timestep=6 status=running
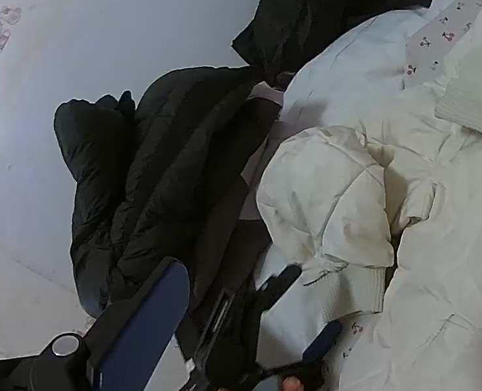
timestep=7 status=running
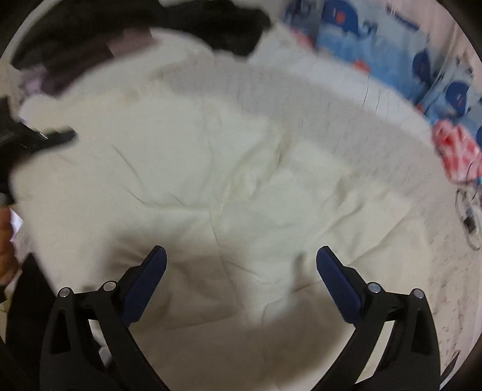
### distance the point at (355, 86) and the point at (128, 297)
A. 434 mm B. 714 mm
B

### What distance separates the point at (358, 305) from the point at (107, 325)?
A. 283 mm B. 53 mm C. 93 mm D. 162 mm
C

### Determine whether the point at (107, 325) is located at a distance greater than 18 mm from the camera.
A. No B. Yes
B

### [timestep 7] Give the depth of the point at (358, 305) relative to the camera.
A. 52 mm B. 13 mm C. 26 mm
A

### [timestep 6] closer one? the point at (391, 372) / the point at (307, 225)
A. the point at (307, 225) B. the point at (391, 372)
B

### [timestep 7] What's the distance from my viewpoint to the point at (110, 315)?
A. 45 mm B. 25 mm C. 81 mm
A

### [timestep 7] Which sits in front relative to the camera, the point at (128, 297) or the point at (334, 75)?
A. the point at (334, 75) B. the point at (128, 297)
B

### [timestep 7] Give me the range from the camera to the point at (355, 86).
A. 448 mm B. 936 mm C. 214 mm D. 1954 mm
A

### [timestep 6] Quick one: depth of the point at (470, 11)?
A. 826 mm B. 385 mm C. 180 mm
B

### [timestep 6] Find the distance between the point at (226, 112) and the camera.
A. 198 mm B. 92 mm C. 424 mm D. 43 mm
C

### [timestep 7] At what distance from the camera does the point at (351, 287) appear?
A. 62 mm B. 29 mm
A

